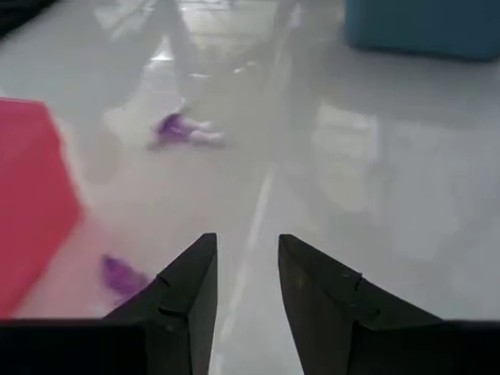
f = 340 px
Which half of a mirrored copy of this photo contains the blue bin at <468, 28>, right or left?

Left

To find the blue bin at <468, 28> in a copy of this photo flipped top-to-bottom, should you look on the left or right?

Right

